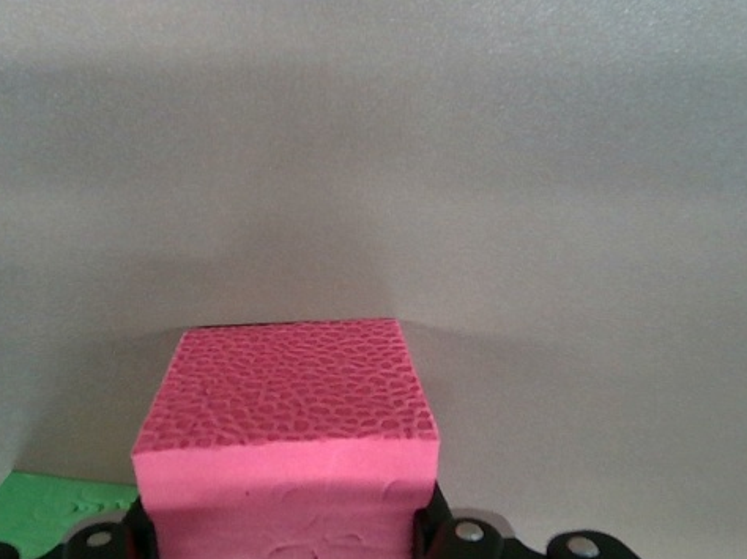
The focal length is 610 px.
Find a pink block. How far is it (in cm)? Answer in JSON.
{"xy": [286, 454], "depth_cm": 11.9}
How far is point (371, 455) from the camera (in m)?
0.120
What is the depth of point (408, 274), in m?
0.167
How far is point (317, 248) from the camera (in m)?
0.165
